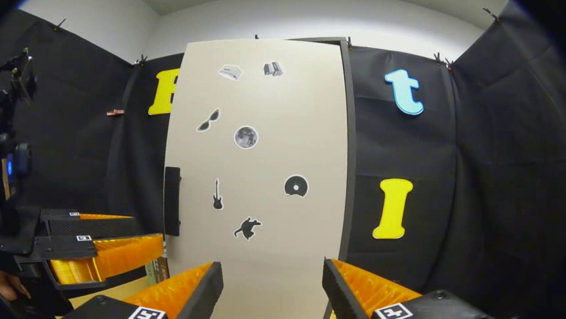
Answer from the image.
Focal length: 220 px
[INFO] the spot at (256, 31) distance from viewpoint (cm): 83.2
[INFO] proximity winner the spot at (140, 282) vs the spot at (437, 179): spot at (140, 282)
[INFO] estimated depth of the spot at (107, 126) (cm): 66.2
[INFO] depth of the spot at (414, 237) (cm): 46.0
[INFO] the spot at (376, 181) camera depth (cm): 51.2
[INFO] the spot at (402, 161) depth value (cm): 49.9
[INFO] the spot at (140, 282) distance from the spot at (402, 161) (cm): 74.9
